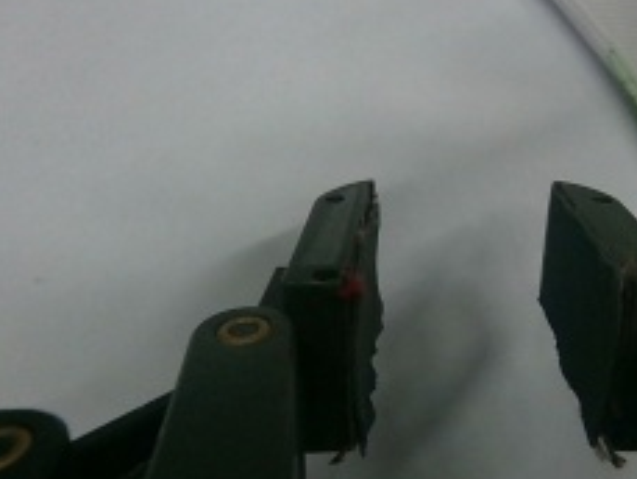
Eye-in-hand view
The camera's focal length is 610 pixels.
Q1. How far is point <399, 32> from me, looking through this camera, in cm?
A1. 15 cm

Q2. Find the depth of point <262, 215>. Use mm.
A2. 136 mm

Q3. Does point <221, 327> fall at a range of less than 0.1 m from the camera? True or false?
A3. True

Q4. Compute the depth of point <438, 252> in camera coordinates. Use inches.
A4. 5 in

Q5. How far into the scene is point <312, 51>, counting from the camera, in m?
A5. 0.15 m

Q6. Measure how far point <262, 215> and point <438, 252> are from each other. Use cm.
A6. 4 cm

